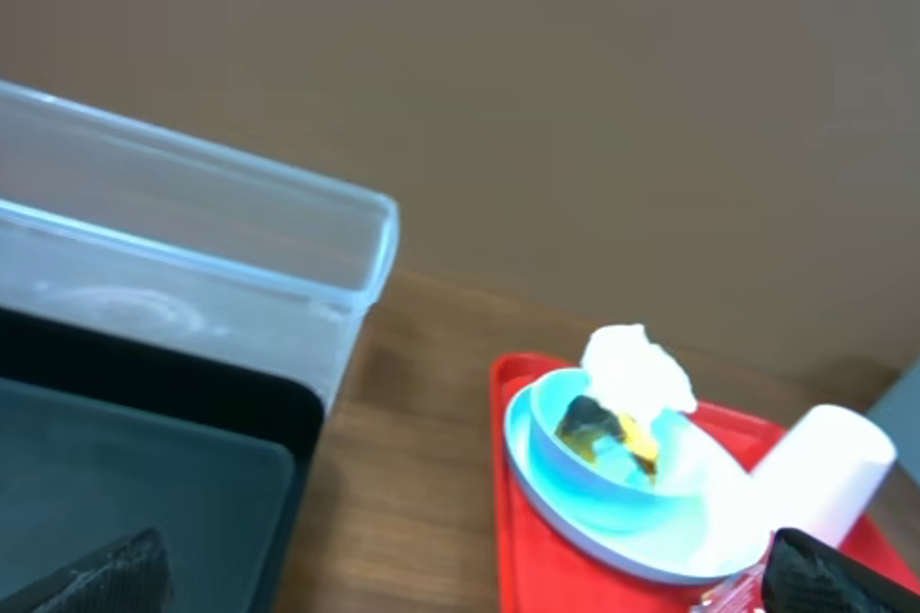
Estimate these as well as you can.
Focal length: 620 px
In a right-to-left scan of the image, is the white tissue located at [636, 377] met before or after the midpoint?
before
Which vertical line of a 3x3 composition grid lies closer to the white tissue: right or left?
right
